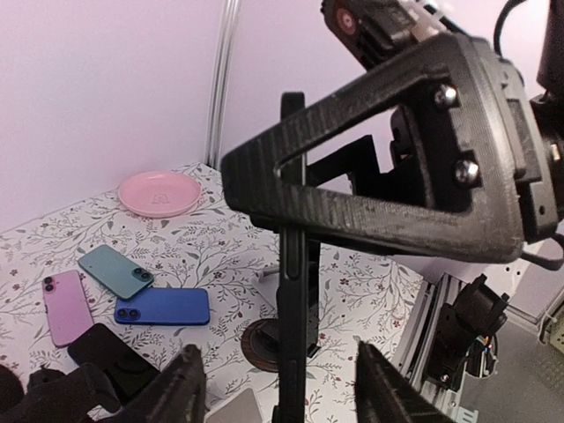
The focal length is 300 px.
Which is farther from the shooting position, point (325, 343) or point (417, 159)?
point (325, 343)

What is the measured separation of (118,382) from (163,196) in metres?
0.467

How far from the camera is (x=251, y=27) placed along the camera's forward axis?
692mm

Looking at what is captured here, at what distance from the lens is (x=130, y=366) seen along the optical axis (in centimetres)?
31.5

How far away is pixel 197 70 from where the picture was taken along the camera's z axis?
73.2 centimetres

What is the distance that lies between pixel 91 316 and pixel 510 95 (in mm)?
497

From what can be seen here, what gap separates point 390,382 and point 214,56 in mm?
856

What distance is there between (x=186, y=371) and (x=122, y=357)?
33.5cm

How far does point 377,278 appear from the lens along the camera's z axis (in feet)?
1.885

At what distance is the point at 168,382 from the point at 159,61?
729mm

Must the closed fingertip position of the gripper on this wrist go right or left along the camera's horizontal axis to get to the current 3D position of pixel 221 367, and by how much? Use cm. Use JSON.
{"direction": "left", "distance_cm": 7.7}

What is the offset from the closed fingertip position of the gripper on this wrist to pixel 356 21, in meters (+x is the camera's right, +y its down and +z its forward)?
(0.037, -0.142, 0.030)

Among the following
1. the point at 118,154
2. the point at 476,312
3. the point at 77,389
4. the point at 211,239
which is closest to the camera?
the point at 77,389

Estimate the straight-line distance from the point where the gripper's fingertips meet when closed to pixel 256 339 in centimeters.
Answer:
33.4

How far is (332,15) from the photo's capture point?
5.44 inches

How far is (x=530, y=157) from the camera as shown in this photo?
0.226ft

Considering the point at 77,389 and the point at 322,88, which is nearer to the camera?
the point at 77,389

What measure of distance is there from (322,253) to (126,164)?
20.20 inches

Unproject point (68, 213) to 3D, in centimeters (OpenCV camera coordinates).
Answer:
(-46.7, 1.4, 55.5)

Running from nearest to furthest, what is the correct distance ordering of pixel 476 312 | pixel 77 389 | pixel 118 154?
pixel 77 389, pixel 476 312, pixel 118 154

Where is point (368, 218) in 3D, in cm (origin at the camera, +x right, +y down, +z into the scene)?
(2.2, 0.3, 7.1)

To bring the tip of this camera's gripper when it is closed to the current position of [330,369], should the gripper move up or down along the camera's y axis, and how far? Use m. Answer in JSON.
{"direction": "down", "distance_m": 0.179}

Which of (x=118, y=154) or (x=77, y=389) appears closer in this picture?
(x=77, y=389)

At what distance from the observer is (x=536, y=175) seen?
0.068 meters

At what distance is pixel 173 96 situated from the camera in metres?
0.708

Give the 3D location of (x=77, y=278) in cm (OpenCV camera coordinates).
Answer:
(-33.4, 11.8, 41.2)

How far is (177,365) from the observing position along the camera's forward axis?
76mm
